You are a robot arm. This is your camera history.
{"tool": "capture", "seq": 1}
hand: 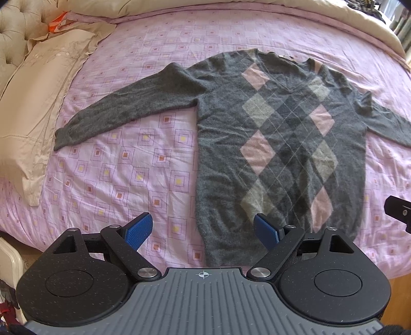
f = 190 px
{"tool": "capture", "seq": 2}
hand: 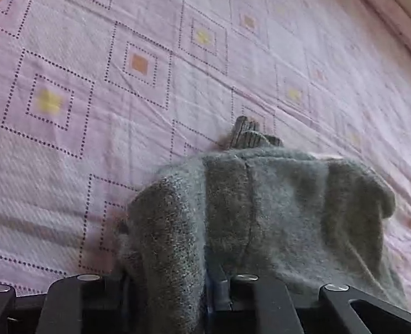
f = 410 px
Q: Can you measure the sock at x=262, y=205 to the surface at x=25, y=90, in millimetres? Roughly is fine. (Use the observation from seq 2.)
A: roughly 116 millimetres
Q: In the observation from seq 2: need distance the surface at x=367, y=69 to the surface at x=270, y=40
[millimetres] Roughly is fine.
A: roughly 191 millimetres
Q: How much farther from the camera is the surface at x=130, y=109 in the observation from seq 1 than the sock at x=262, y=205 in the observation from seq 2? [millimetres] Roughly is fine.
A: 211 millimetres
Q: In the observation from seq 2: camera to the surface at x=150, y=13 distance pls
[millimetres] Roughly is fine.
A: roughly 224 millimetres
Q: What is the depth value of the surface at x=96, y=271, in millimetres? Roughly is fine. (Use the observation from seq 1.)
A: roughly 57 millimetres
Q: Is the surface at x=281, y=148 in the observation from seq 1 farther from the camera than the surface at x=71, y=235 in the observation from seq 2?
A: yep
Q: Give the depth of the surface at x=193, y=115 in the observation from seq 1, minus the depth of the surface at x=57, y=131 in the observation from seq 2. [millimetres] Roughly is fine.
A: 224 millimetres
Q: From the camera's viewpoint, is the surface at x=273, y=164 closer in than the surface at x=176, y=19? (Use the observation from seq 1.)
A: yep
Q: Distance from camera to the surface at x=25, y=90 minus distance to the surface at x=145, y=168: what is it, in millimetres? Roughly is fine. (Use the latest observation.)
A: roughly -33 millimetres
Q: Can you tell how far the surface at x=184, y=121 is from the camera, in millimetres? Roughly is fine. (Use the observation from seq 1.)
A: roughly 385 millimetres
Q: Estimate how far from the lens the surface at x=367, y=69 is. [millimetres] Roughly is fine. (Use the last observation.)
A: roughly 436 millimetres
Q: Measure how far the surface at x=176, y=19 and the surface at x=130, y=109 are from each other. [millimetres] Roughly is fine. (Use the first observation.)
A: roughly 436 millimetres
